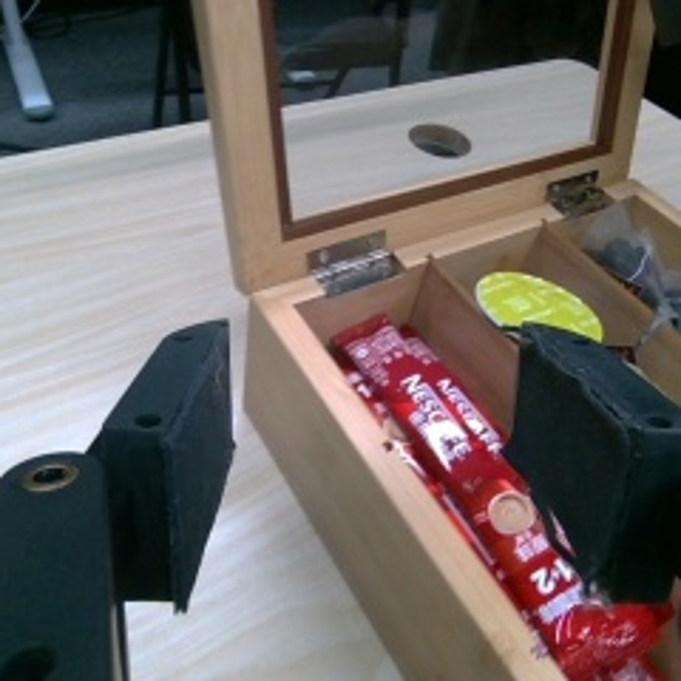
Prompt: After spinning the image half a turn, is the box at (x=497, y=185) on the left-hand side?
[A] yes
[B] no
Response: A

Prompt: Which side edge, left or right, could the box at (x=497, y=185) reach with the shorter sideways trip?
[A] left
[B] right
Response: B

